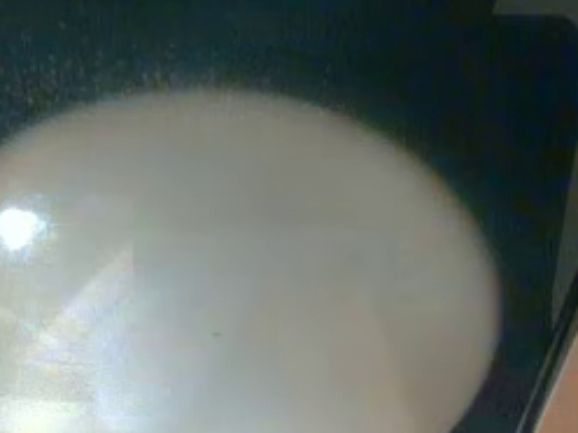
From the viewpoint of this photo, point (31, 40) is 5.9 cm away.
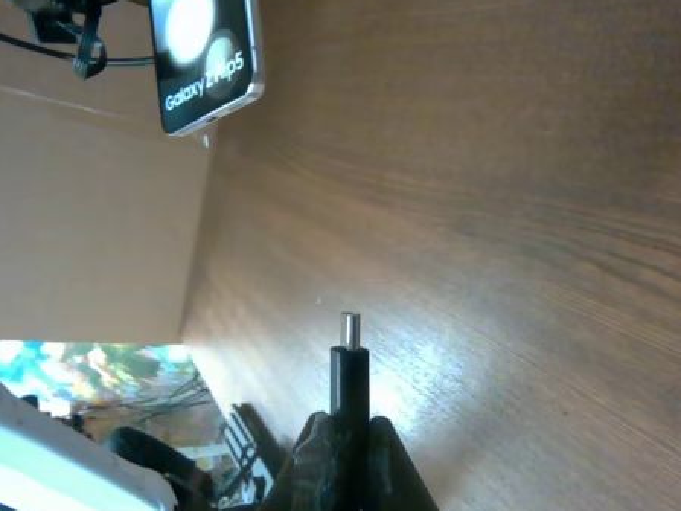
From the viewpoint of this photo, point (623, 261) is 26.9 cm away.
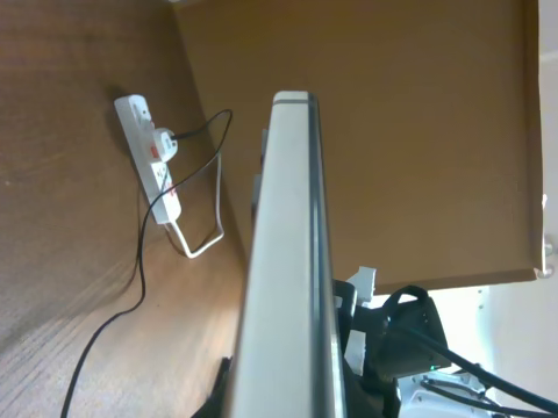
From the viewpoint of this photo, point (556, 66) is 207.9 cm away.
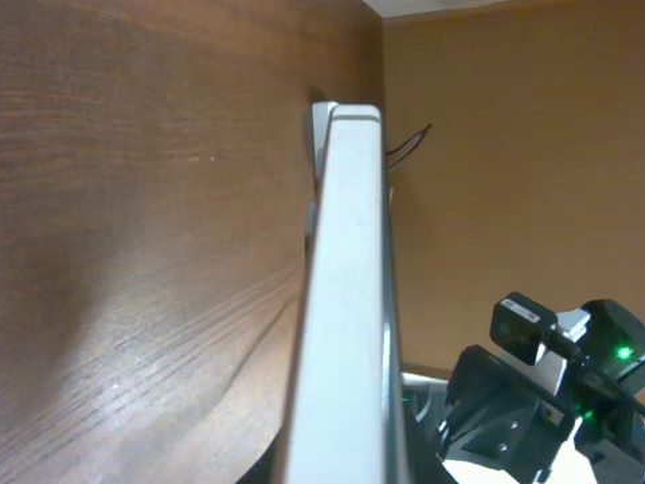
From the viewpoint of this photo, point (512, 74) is 85.1 cm away.
